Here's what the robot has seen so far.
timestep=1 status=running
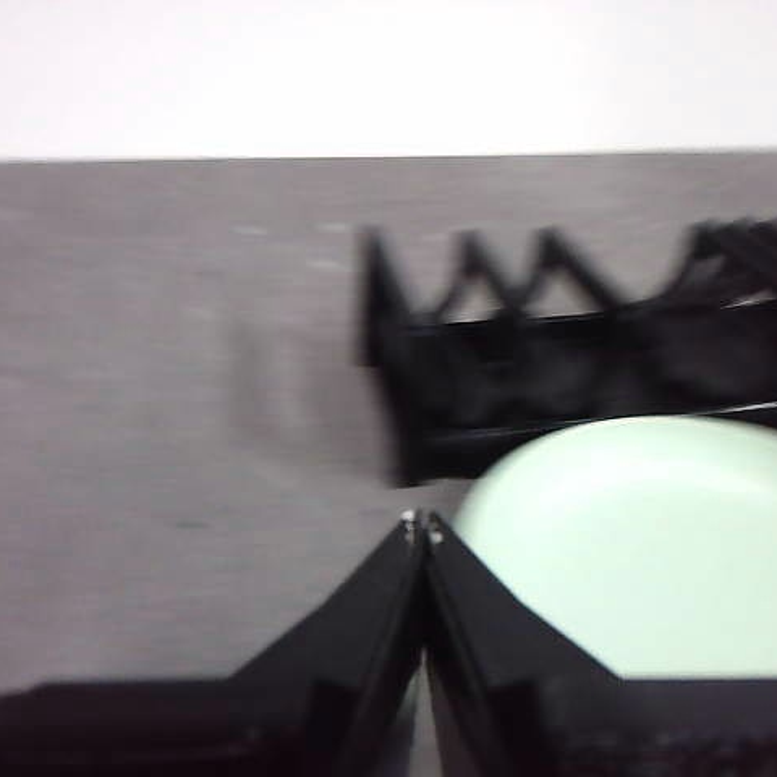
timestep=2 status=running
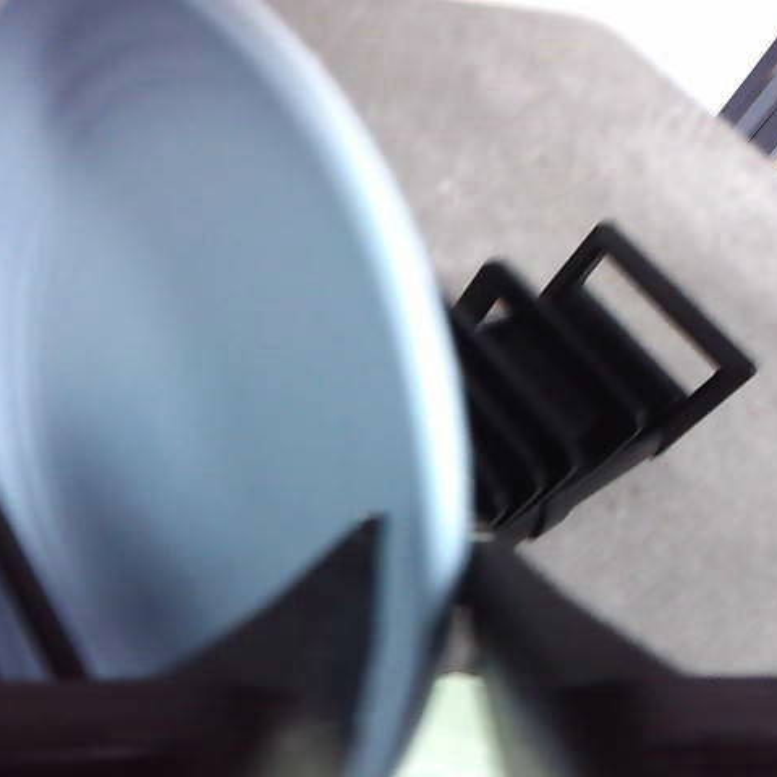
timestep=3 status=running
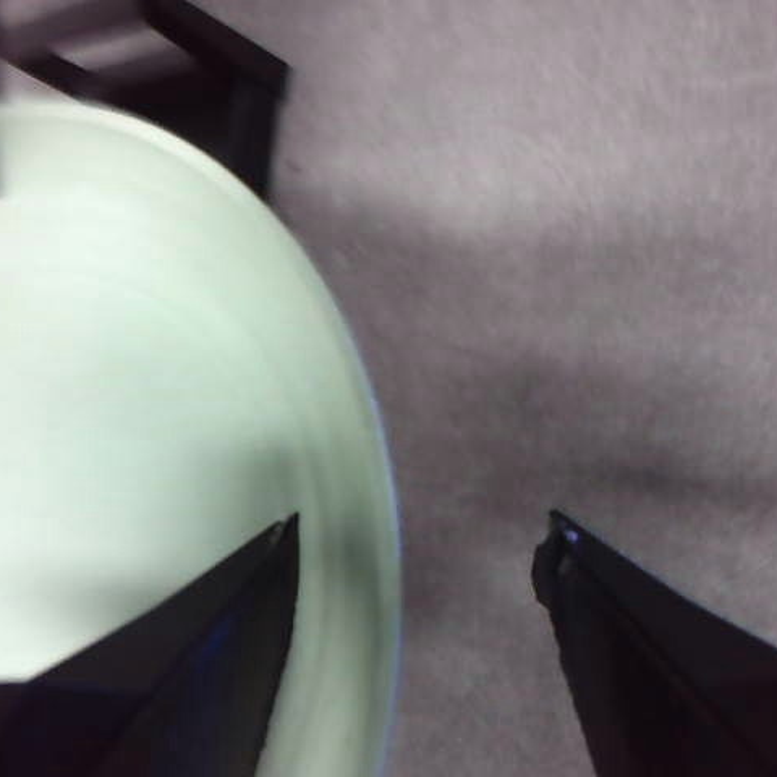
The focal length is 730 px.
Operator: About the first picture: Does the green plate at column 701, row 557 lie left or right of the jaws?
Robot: right
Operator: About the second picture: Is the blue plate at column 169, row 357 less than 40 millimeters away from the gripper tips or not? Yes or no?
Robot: no
